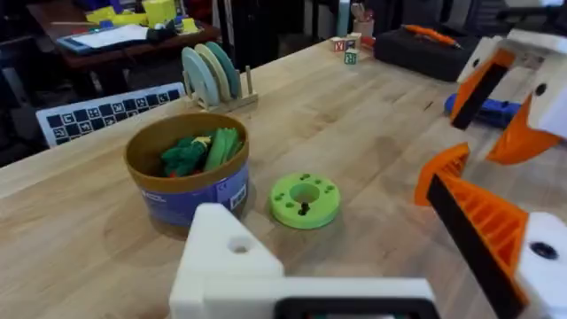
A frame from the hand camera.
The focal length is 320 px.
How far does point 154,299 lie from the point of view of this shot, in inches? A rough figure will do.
The depth is 12 inches.
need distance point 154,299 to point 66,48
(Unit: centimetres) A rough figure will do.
Roughly 139 centimetres in a straight line.
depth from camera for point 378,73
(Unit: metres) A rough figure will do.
Point 378,73 sits about 0.77 metres away.
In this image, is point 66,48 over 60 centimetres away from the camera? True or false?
true
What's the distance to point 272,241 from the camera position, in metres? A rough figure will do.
Somewhere near 0.37 metres.
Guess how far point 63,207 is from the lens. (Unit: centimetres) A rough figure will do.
Roughly 42 centimetres.
